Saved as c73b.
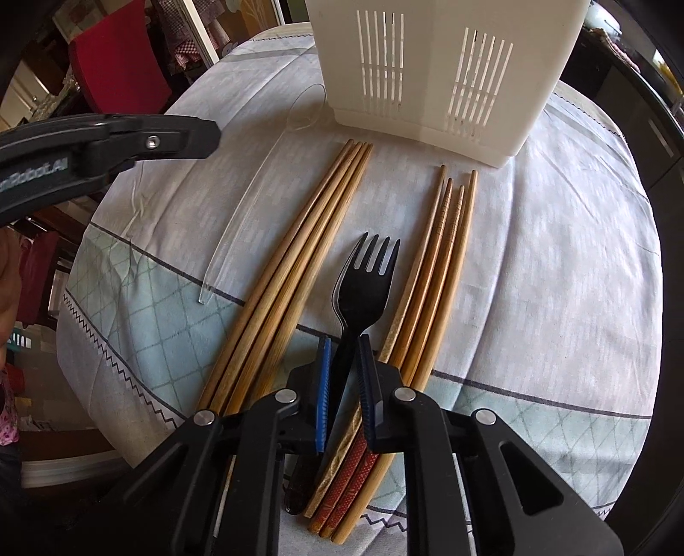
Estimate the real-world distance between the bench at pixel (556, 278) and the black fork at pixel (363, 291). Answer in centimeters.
12.4

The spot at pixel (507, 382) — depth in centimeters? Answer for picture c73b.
11.3

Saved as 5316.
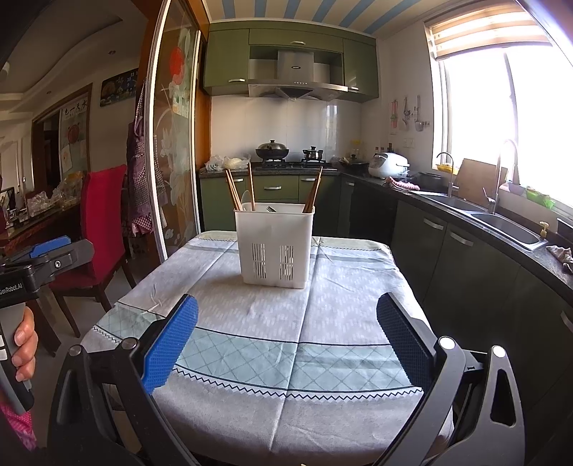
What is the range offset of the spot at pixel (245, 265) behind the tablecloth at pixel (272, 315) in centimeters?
7.1

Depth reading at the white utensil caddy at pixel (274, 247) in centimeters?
40.4

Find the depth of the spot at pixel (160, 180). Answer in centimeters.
103.5

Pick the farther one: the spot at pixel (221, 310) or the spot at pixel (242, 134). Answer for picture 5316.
spot at pixel (242, 134)

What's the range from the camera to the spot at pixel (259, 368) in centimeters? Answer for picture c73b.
13.0

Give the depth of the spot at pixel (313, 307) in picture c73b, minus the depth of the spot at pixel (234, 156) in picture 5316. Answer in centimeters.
-209.7

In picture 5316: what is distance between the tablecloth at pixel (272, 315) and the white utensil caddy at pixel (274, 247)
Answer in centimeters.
12.3

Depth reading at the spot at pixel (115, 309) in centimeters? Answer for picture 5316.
32.7

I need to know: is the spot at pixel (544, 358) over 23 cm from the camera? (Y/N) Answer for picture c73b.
N

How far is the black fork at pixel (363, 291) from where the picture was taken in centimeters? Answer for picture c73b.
13.1

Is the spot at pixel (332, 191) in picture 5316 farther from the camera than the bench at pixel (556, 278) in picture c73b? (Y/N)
Y

